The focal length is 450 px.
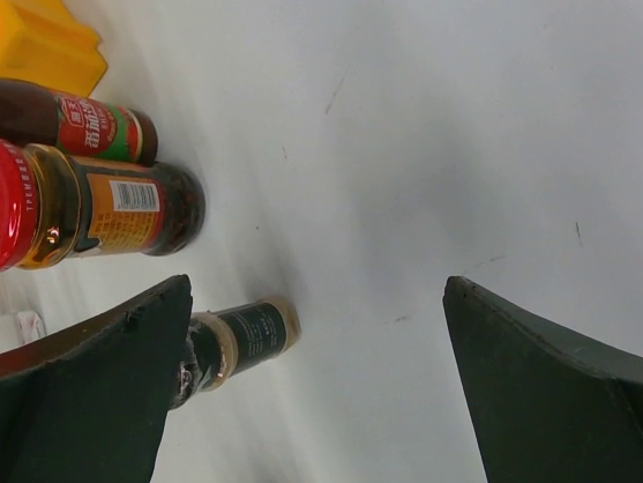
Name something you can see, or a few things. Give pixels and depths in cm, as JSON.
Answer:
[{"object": "sauce bottle", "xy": [55, 120], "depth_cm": 26.2}, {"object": "red-lidded jar", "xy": [73, 208], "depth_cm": 22.3}, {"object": "standing shaker", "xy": [240, 340], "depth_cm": 23.8}]

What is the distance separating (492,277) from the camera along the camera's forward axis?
0.241m

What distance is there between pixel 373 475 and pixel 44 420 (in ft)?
0.800

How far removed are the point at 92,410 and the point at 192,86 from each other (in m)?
0.279

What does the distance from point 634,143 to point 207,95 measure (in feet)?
0.847

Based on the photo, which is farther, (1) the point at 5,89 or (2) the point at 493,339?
(1) the point at 5,89

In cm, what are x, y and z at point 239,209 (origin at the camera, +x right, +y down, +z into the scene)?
(-5.6, -2.2, 30.7)

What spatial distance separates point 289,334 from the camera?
0.281 m

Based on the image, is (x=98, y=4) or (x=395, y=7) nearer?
(x=395, y=7)

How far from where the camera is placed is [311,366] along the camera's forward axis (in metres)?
0.289

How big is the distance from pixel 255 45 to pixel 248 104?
39 millimetres

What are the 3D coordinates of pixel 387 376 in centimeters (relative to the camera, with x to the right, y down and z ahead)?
(3.9, 7.9, 26.8)

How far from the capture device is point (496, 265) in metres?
0.240

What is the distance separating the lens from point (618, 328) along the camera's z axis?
0.219 m

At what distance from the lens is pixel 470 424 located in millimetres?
249

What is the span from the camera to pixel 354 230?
27.3 centimetres

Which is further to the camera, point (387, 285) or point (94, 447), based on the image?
point (387, 285)

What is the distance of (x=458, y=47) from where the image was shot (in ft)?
0.800
